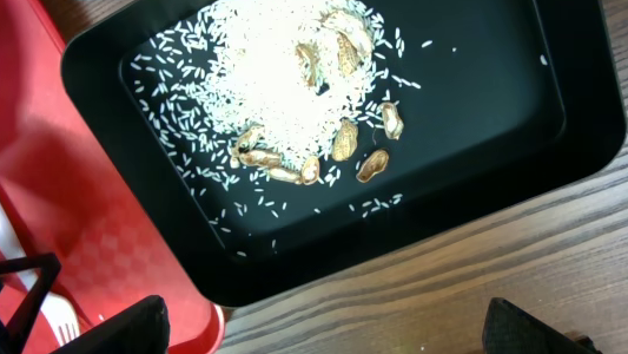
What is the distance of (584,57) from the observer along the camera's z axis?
0.198m

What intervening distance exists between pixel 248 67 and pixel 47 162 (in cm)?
15.9

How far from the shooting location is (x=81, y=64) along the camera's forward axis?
0.214 meters

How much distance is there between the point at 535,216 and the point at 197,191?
23.3cm

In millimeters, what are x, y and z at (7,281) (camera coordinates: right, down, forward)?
(-238, 81, 302)

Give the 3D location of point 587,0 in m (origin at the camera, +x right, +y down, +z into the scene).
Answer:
(0.134, -0.086, 0.181)

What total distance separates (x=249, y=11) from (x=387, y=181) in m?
0.135

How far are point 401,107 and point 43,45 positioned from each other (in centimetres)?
22.8

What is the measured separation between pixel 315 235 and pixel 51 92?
0.651 ft

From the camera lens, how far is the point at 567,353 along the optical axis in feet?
0.211

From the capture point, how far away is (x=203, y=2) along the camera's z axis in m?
0.223

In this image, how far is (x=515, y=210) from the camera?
10.08 inches

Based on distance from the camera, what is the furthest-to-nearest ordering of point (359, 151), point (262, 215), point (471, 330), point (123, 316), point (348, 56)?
point (471, 330)
point (262, 215)
point (359, 151)
point (348, 56)
point (123, 316)

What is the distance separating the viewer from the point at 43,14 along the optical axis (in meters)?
0.223

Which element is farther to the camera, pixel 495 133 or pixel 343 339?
pixel 343 339

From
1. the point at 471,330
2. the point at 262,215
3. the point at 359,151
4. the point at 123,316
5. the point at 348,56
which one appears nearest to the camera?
the point at 123,316

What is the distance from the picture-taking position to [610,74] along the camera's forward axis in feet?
0.615

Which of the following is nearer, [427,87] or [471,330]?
[427,87]

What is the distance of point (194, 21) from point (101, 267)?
19.6 centimetres

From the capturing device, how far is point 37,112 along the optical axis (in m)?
0.257

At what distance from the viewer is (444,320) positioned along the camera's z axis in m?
0.290

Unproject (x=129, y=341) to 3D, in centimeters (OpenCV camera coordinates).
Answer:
(-3.7, 3.3, 7.7)

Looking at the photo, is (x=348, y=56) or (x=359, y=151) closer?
(x=348, y=56)
